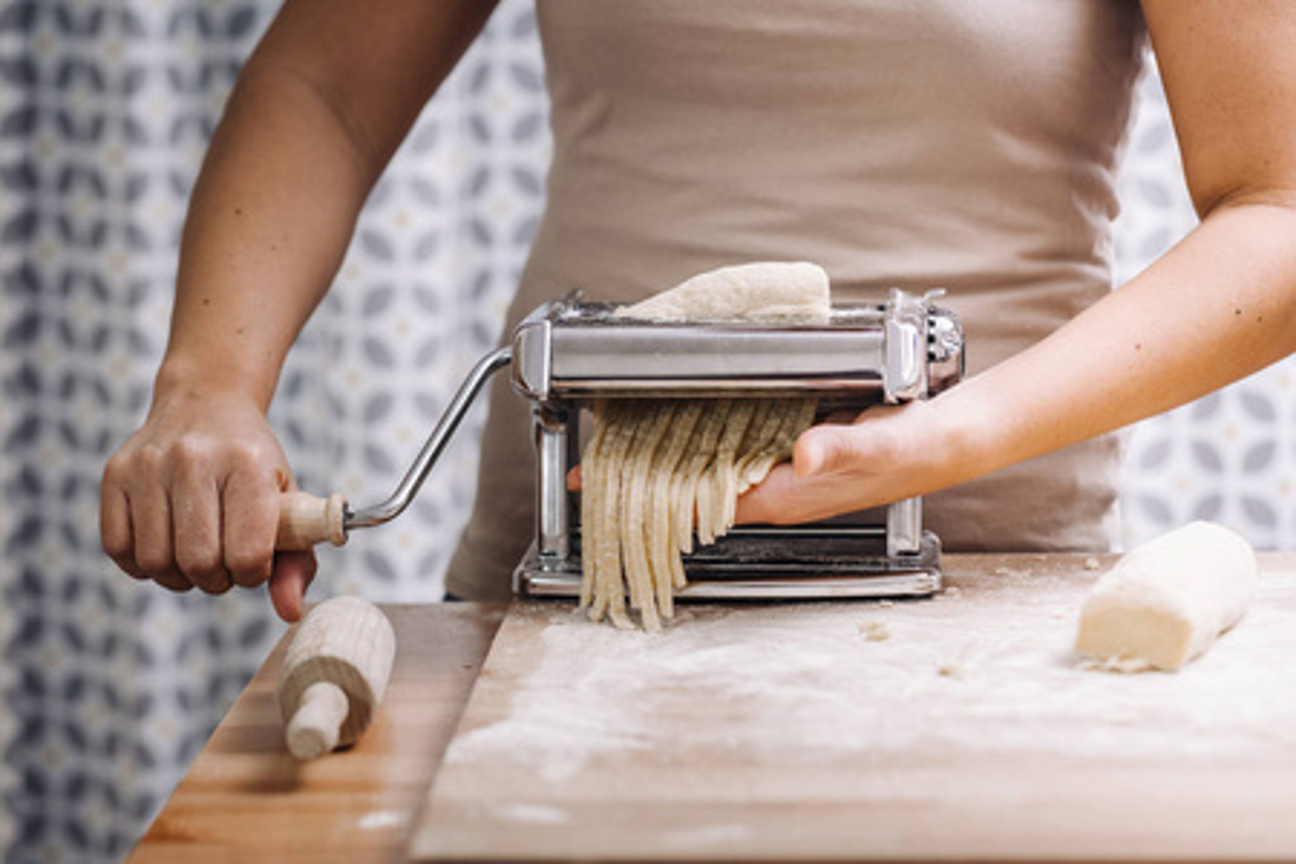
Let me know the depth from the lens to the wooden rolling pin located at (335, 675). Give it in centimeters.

93.7 centimeters.

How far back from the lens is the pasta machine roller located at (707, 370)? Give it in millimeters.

1020 millimeters.

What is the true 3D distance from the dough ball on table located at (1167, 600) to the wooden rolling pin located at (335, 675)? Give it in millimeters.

363 millimeters.

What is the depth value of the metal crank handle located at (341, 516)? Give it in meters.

1.058 meters.

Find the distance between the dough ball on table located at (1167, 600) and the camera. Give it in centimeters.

96.5 centimeters.

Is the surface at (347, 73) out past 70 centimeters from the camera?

Yes.

